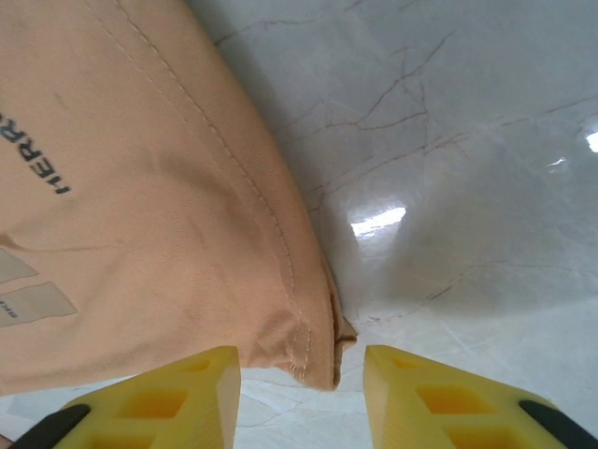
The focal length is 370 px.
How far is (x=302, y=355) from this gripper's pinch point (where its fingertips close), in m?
0.02

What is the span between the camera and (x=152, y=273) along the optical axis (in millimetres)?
121

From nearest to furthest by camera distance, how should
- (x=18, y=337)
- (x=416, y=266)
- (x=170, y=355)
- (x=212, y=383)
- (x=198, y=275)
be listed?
(x=212, y=383) → (x=416, y=266) → (x=198, y=275) → (x=170, y=355) → (x=18, y=337)

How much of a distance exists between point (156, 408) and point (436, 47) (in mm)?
87

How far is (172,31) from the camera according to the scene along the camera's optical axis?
0.248 ft

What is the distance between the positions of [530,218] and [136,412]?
8.9 cm

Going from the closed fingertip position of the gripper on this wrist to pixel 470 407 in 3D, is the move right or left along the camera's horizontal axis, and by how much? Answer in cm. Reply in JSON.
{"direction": "right", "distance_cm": 3.1}

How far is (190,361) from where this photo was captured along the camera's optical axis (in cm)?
8.1

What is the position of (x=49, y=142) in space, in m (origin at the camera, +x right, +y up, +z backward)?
(-0.069, 0.024, -0.103)

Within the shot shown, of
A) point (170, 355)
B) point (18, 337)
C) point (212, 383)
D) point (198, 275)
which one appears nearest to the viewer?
point (212, 383)

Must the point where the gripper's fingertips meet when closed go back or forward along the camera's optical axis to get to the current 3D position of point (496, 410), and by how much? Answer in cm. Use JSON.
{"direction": "back", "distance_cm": 3.2}

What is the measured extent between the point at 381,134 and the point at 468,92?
0.058ft

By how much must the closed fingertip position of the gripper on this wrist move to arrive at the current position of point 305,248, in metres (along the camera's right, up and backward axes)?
(0.001, 0.029, -0.002)

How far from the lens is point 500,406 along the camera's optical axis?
6.1cm

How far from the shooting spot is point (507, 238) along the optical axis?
0.266 feet

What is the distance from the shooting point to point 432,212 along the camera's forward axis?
0.08m

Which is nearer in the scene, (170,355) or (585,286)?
(585,286)

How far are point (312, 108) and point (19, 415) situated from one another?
1.039 feet

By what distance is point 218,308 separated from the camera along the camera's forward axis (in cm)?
11.9

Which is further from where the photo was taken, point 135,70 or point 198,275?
point 198,275

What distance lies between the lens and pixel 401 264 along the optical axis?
0.09 m

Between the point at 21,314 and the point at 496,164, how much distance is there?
0.641 ft

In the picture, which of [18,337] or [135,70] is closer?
[135,70]

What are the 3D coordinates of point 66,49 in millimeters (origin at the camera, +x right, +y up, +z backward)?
(-54, 42, -86)

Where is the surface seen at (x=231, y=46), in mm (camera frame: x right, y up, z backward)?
(-13, 37, -76)

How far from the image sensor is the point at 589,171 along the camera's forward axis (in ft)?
0.23
